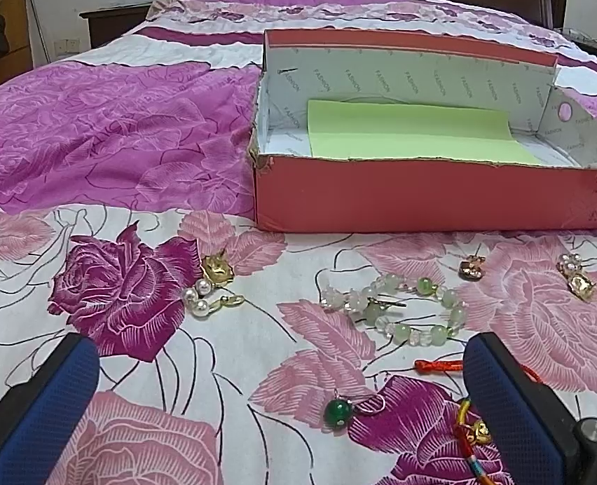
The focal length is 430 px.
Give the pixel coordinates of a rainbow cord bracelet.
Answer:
(484, 456)

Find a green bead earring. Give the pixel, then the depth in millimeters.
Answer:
(340, 412), 143 millimeters

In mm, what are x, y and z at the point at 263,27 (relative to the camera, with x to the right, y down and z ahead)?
(-87, -553, 1012)

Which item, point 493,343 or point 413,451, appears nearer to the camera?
point 493,343

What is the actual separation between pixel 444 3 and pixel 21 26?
212.2 centimetres

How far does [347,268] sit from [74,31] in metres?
2.383

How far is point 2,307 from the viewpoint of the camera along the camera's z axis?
0.563 ft

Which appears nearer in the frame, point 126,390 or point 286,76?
point 126,390

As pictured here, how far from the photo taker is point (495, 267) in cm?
21.7

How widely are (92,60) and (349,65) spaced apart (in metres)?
0.488

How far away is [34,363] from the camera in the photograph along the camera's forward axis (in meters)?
0.148

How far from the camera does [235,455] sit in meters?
0.128

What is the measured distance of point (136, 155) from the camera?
0.298m

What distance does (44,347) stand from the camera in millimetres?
155

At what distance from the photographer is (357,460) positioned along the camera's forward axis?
12.8 cm

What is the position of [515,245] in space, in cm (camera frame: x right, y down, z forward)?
(12.9, 0.3, 23.4)

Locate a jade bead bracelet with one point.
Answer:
[414,309]

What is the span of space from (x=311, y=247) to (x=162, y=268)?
0.077 m

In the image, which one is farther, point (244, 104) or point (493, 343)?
point (244, 104)

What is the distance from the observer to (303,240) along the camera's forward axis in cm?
23.1

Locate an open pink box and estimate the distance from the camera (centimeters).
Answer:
[445, 197], 22.4 centimeters
